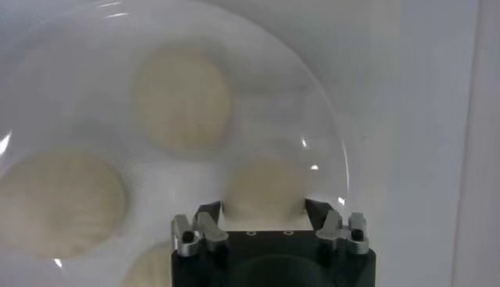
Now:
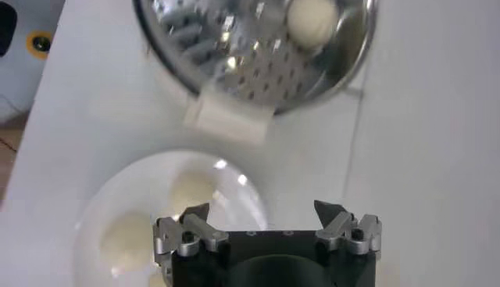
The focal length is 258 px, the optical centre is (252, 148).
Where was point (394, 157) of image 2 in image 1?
out of view
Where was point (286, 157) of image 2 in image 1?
[360, 16]
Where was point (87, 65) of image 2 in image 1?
out of view
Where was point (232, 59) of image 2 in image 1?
out of view
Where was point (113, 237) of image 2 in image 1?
[31, 200]
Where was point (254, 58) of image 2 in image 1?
out of view
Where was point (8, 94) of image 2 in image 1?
out of view
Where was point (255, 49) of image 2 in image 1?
out of view
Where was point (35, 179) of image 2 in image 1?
out of view
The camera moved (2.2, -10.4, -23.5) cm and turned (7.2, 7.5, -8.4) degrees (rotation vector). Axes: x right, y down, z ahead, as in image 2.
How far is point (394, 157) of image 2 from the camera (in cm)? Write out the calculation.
In image 1: out of view, so can't triangulate
Depth by eye ≈ 63.2 cm
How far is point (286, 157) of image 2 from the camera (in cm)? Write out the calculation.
In image 1: (360, 16)
Lens distortion: small
Corrected for the turn = (360, 16) rotated by (-7.2, -7.5, 8.4) degrees = (332, 72)
Shift in y = 72 − 157 = -85 px
Pixels from centre = 72 − 148 = -76 px
Depth = (focal length × move down − pixels from centre × move ahead) ÷ shift = (258 × (-10.4) − (-76) × (-23.5)) ÷ (-85) = (-2683.2 − 1786) ÷ (-85) = -4469.2 ÷ (-85) = 52.6 cm
